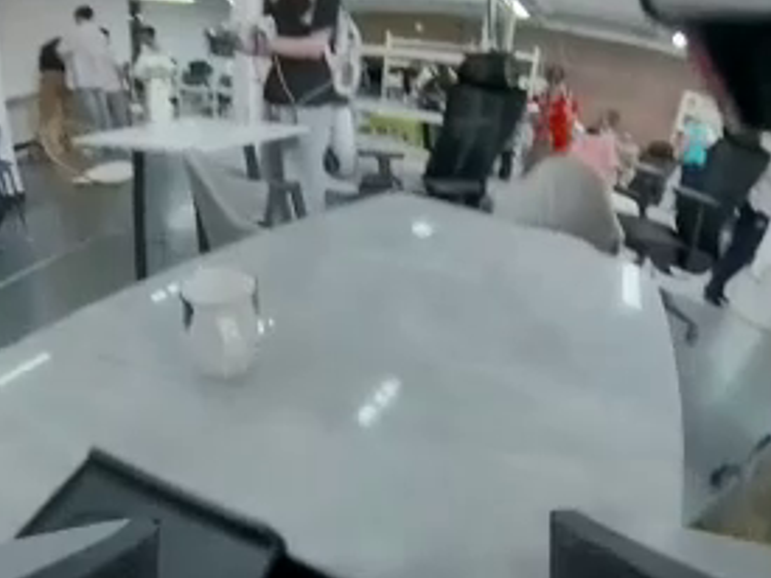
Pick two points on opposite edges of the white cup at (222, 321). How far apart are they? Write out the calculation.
Physical size ≈ 6.7 cm
Edges: (186, 325), (258, 319)
Size in pixels = sqrt((258 - 186)^2 + (325 - 319)^2) = 72 px
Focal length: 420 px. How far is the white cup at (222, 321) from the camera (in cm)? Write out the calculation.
Depth = focal length * physical size / size in pixels = 420 * 6.7 / 72 = 39.1 cm
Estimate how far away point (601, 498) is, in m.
0.329
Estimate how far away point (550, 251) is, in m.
0.809
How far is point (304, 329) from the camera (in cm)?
51.3
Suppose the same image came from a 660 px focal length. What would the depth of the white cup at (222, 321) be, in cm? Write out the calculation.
Depth = focal length * physical size / size in pixels = 660 * 6.7 / 72 = 61.4 cm
